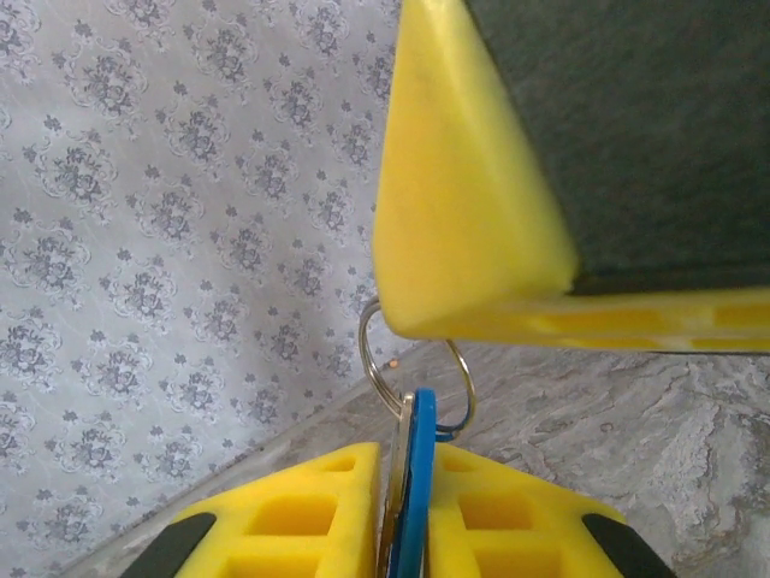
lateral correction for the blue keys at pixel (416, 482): right by 3 mm
